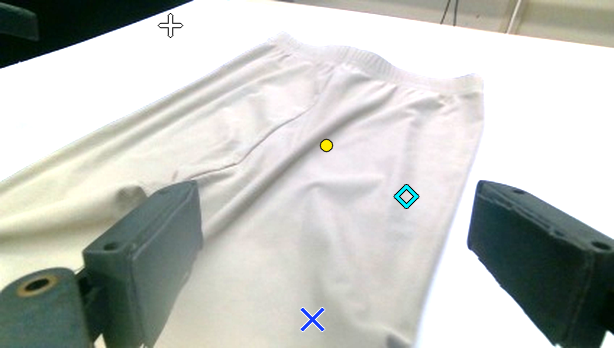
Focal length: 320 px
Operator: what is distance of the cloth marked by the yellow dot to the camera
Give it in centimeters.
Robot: 26.1 cm
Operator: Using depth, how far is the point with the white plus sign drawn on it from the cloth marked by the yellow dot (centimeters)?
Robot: 41.4 cm
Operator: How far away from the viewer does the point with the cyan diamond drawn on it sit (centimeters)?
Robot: 21.5 cm
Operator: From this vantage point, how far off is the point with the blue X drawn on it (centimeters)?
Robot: 16.0 cm
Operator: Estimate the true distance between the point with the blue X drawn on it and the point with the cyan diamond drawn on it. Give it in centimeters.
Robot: 10.4 cm
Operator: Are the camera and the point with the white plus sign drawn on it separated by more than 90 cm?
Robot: No
